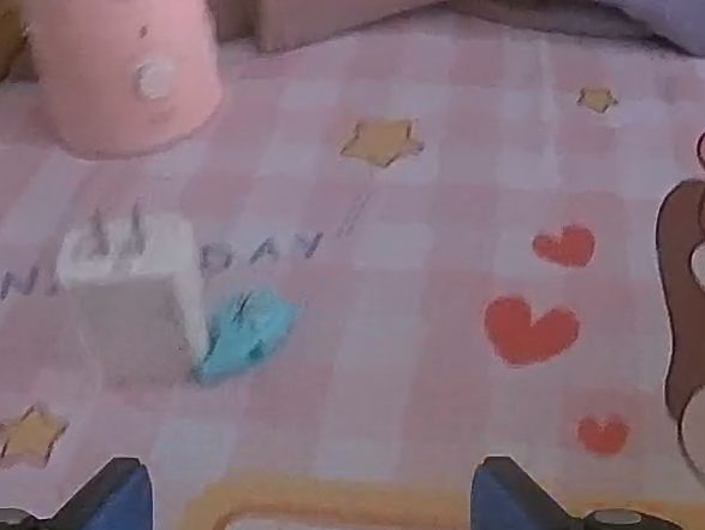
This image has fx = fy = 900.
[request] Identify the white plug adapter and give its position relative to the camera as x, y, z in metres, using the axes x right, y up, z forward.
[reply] (-0.056, -0.013, 0.290)
